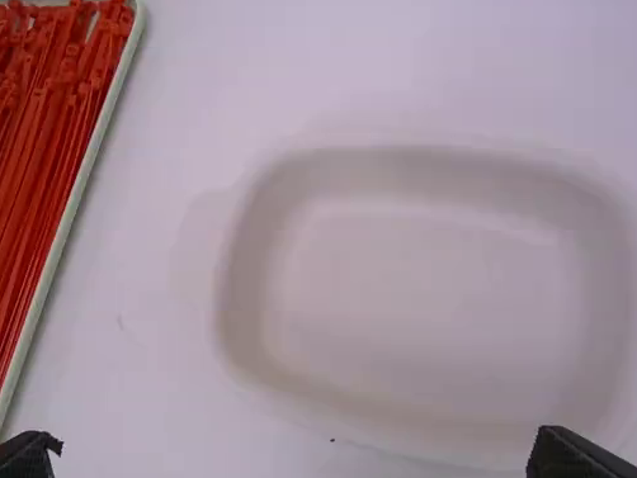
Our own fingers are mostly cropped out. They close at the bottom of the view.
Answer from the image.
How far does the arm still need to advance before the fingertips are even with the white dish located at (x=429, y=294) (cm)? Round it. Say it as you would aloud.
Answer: Sixteen centimetres
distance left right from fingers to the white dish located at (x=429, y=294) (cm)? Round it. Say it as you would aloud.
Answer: Seven centimetres to the right
